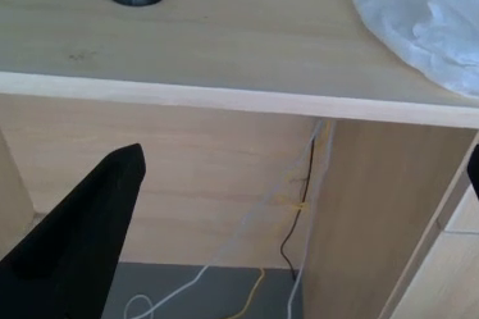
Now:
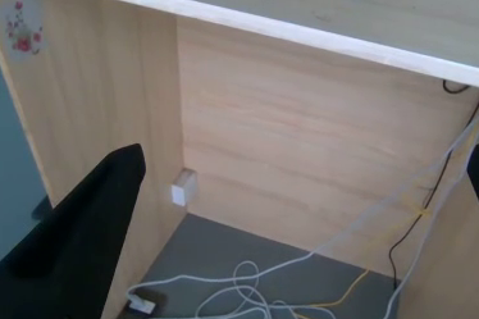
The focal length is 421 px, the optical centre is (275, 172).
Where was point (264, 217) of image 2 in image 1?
[145, 243]
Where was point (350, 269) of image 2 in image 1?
[247, 274]
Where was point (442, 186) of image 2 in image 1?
[314, 175]
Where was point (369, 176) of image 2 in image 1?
[241, 179]
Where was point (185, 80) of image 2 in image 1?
[1, 118]
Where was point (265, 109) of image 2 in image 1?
[108, 134]
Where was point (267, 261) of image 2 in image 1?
[159, 291]
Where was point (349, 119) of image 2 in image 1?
[203, 128]
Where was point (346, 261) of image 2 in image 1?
[243, 266]
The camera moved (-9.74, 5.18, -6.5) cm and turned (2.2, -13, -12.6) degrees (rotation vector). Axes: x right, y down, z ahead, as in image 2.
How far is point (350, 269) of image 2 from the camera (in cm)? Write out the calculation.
Match in image 1: (247, 274)
Lens distortion: small
Corrected for the turn = (247, 274) rotated by (-2.2, 13, 12.6) degrees = (319, 294)
Parallax in x = 319 − 350 = -31 px
Pixels from centre = 319 − 275 = 44 px
Depth = (focal length × move right − pixels from centre × move ahead) / parallax = (421 × (-9.74) − 44 × (-6.5)) / (-31) = (-4100.54 − (-286)) / (-31) = -3814.54 / (-31) = 123.0 cm
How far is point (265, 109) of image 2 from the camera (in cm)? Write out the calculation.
Match in image 1: (108, 134)
Lens distortion: small
Corrected for the turn = (108, 134) rotated by (-2.2, 13, 12.6) degrees = (220, 129)
Parallax in x = 220 − 265 = -45 px
Pixels from centre = 220 − 275 = -55 px
Depth = (focal length × move right − pixels from centre × move ahead) / parallax = (421 × (-9.74) − (-55) × (-6.5)) / (-45) = (-4100.54 − 357.5) / (-45) = -4458.04 / (-45) = 99.1 cm
